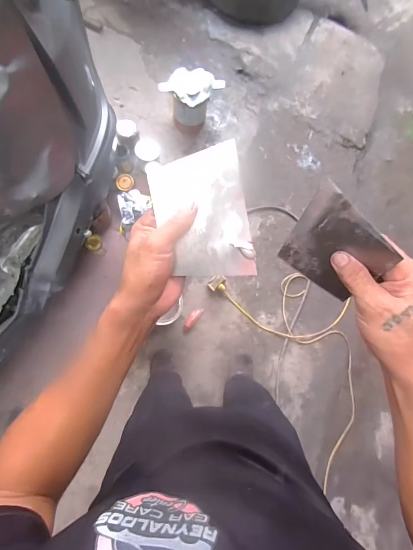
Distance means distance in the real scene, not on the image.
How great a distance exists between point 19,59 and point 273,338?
4.194 ft

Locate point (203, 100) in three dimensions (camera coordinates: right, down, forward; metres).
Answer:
(-0.011, -0.750, 1.313)

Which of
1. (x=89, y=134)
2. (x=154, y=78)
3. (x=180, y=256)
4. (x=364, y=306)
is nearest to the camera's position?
(x=364, y=306)

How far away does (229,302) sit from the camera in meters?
1.403

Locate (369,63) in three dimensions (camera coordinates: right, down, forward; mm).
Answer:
(918, -1194, 1726)

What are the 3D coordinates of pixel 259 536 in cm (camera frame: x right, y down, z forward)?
(4.1, 20.1, 23.5)

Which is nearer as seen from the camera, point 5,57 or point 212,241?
point 212,241

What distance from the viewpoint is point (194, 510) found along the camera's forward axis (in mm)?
240

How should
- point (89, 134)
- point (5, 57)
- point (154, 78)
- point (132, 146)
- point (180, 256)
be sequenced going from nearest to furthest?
point (180, 256)
point (5, 57)
point (89, 134)
point (132, 146)
point (154, 78)

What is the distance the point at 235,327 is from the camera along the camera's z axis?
1.392 m

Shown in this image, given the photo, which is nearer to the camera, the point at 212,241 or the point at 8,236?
the point at 212,241

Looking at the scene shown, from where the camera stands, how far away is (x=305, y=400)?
1.412m

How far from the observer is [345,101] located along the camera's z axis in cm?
167.7

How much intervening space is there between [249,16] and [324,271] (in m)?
1.853

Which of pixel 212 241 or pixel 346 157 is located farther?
pixel 346 157

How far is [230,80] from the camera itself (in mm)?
1543

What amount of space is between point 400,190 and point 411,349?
1692mm

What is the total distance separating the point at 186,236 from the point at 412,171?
1.802 metres

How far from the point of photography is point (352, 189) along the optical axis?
5.054ft

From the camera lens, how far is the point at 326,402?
1.419 m

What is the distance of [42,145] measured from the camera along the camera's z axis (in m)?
0.786

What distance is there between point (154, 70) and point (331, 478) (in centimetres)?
210.8

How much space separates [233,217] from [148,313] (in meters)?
0.139
